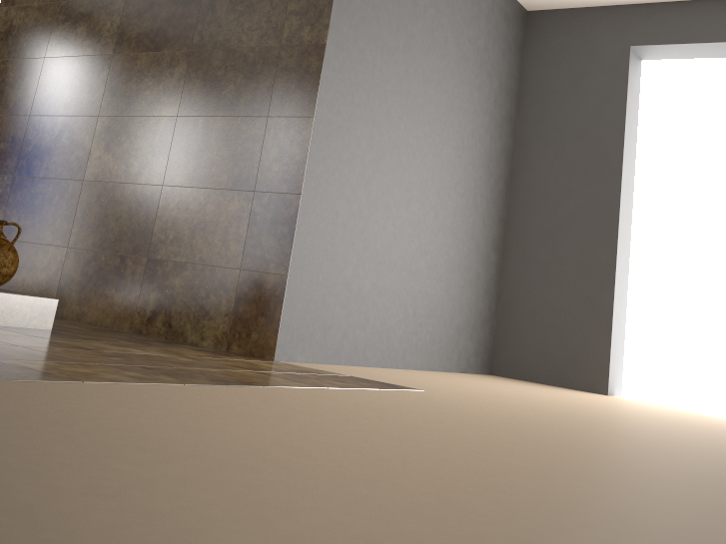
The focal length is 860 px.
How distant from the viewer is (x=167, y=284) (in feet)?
13.8

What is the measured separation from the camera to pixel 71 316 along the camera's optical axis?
4.51 metres

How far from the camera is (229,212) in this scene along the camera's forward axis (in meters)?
4.07

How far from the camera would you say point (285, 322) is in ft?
12.7

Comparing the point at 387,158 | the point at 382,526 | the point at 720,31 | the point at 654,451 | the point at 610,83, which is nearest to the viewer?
the point at 382,526

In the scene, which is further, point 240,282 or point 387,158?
point 387,158

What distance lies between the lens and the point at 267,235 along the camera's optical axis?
394 centimetres

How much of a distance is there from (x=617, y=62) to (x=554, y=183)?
2.96 feet

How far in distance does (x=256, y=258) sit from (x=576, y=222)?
2499 millimetres

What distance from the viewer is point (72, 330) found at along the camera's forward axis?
3756 mm

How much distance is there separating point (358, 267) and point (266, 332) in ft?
2.17

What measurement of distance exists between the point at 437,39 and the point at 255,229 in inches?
66.3

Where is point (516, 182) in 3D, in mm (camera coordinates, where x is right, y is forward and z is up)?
(1040, 5847, 601)

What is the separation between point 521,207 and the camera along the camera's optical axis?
19.1 ft

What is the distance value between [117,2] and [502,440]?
142 inches

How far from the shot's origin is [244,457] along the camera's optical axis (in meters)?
1.41

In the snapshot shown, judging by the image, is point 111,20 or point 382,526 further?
point 111,20

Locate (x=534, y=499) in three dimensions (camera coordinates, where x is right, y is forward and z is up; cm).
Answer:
(26, 144, -34)

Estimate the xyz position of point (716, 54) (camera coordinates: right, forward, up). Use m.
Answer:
(2.31, 5.46, 1.39)

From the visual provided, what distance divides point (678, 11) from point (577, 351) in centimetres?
226

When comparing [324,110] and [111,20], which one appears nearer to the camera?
[324,110]

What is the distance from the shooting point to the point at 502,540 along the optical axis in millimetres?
1126

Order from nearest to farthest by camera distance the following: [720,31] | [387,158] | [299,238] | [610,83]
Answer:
[299,238]
[387,158]
[720,31]
[610,83]
